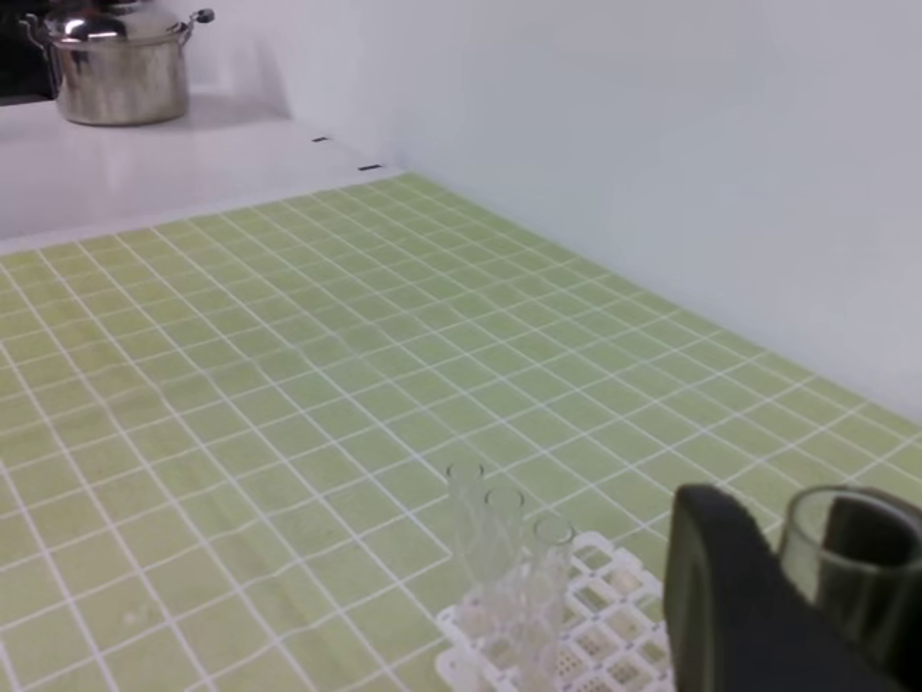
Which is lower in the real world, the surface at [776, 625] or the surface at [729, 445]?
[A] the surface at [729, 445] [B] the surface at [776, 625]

[A]

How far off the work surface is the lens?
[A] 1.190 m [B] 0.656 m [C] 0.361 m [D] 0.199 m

[C]

